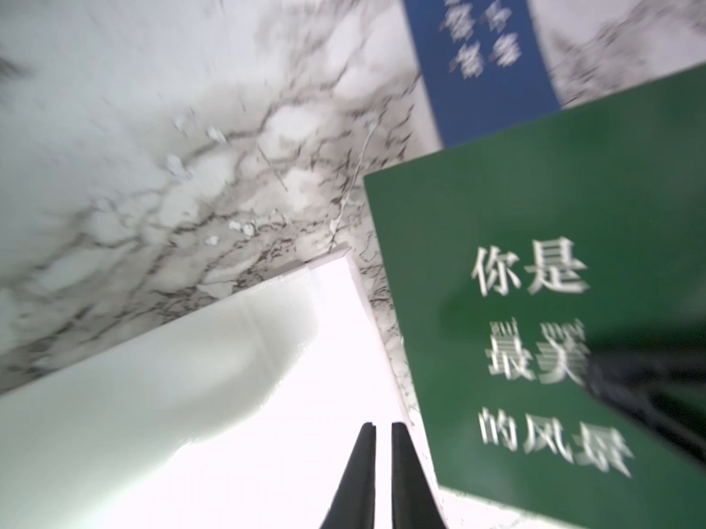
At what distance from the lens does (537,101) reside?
173mm

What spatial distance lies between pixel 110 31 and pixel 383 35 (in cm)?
10.3

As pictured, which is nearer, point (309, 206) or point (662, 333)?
point (662, 333)

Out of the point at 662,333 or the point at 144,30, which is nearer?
the point at 662,333

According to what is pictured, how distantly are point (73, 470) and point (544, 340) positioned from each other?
156mm

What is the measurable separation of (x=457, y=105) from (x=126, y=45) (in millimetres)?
139

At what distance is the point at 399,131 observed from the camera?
0.144 m

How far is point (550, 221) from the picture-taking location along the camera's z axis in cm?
7.6

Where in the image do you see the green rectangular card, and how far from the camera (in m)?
(588, 219), 0.071 m

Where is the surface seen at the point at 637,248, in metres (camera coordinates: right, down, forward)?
(0.070, -0.004, 0.066)

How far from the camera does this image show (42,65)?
0.334 ft

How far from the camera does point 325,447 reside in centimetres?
13.8

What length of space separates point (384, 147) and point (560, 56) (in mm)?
141

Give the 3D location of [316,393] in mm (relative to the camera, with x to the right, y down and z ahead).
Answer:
(-16, 55, 135)

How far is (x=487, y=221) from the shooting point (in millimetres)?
85

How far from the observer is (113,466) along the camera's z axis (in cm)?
10.9

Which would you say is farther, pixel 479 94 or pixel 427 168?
pixel 479 94

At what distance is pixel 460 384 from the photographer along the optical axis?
102 mm
